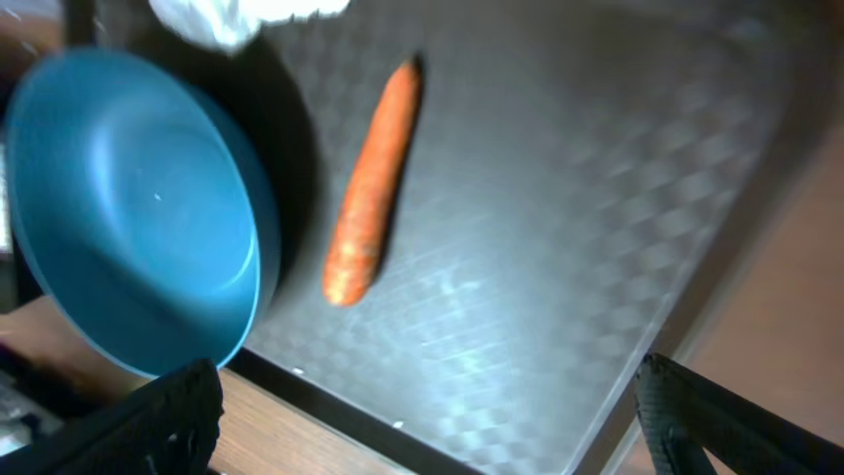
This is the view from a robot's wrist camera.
How wide is the orange carrot at (361, 222), so I know how far to open the claw? In centimetres, please.

2.3 cm.

What's the range from the camera to the light-blue bowl at (145, 217)?
(A) 14.1 cm
(B) 30.7 cm
(C) 6.5 cm

(B)

What depth would a depth sensor at the camera report for the orange carrot at (361, 222)?
(A) 22.5 cm
(B) 32.1 cm
(C) 15.8 cm
(D) 11.1 cm

(A)

What does the orange carrot at (361, 222) measure lengthwise?
(A) 6.4 cm
(B) 13.6 cm

(B)

